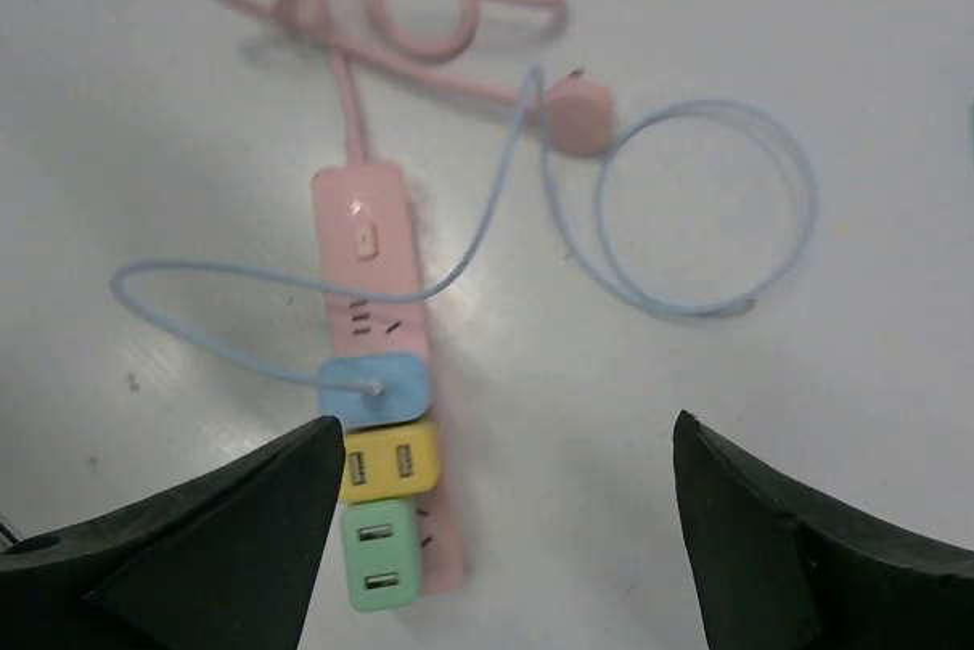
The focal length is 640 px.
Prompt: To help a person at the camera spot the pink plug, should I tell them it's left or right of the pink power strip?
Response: right

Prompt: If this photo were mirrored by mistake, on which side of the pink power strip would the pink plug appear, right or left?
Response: left

